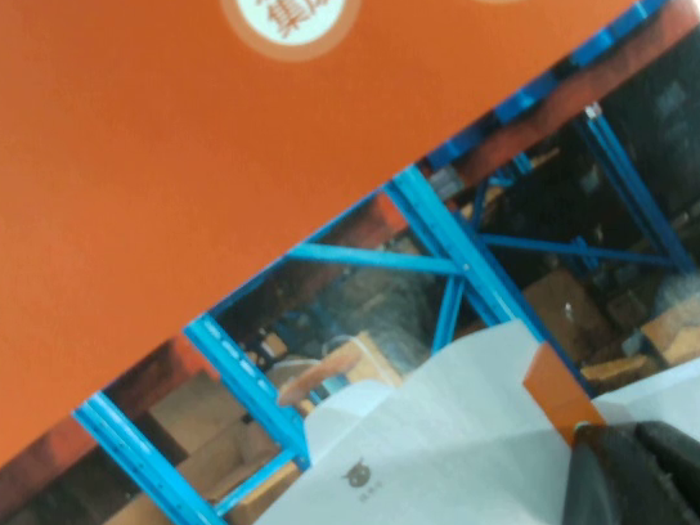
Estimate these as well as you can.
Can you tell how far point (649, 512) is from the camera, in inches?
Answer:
Roughly 3.3in from the viewpoint.
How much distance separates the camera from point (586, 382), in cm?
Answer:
I'd say 10.2cm.
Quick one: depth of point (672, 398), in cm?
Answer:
Point (672, 398) sits about 10.3cm away.
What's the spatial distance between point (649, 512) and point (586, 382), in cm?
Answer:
Best guess: 2.1cm.
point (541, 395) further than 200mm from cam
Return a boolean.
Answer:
false
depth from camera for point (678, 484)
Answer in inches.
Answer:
Maybe 3.7in.
